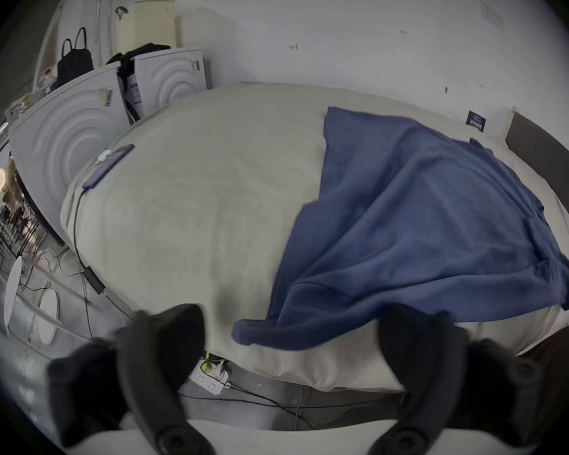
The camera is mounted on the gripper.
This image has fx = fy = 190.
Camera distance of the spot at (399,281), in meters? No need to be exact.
0.12 m.

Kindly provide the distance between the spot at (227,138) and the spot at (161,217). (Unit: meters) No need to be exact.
0.19 m.

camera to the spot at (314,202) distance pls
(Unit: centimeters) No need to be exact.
18 cm.

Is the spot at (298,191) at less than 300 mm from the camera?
Yes.

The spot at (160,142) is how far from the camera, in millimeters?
333 mm.

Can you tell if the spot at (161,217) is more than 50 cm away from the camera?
No.

